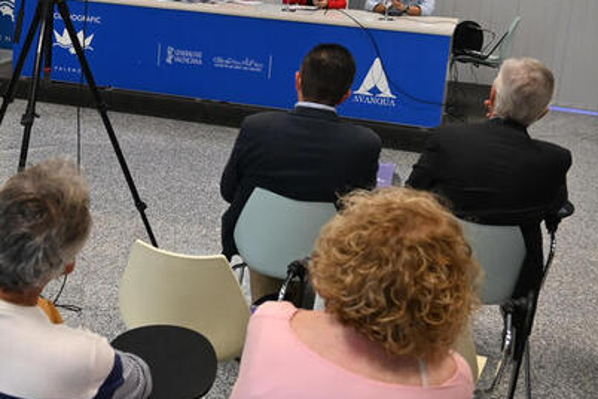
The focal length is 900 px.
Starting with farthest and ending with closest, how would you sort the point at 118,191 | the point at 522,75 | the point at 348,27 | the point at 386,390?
the point at 348,27
the point at 118,191
the point at 522,75
the point at 386,390

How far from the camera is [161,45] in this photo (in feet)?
22.8

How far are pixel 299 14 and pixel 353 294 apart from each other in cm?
531

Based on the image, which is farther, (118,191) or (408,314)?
(118,191)

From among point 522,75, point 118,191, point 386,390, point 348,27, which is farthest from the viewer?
point 348,27

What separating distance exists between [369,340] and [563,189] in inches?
70.5

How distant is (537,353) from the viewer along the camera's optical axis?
3.98 meters

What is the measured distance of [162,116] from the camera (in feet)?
23.8

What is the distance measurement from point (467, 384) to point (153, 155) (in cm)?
459

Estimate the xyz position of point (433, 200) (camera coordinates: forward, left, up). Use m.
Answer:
(1.96, -0.27, 0.00)

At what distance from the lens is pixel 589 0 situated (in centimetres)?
935

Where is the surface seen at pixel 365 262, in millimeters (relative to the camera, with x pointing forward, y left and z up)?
(1695, -113, -111)

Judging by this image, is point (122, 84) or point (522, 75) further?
point (122, 84)

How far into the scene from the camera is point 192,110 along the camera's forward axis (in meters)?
7.39

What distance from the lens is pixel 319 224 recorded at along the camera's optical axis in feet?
9.98

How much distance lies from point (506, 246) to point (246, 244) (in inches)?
33.5

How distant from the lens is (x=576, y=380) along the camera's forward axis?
3.78 m

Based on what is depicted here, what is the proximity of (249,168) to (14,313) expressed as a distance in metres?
1.55

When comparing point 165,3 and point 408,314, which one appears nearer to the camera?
point 408,314

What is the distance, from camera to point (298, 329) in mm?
1743

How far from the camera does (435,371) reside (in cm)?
169

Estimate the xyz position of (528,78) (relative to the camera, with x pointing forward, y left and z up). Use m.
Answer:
(3.15, -0.75, 0.41)

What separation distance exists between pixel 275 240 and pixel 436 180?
1.90ft
